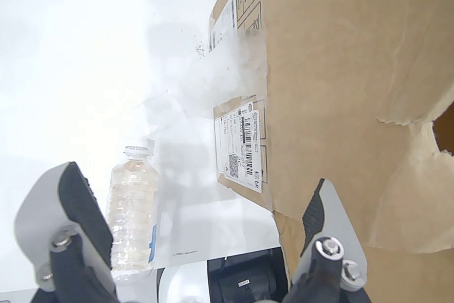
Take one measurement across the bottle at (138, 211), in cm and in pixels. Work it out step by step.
Real span ≈ 6.1 cm
Edge pixels: (108, 210), (156, 212)
Span in pixels = √((156 − 108)² + (212 − 210)²) = 48 px
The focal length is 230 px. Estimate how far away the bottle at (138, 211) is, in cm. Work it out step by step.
Depth = focal length × real span / span in pixels = 230 × 6.1 / 48 = 29.2 cm
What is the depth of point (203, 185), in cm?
34.9
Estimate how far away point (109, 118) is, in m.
0.304
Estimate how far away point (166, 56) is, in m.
0.310
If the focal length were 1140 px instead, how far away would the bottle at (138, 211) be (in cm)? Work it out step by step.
Depth = focal length × real span / span in pixels = 1140 × 6.1 / 48 = 144.9 cm
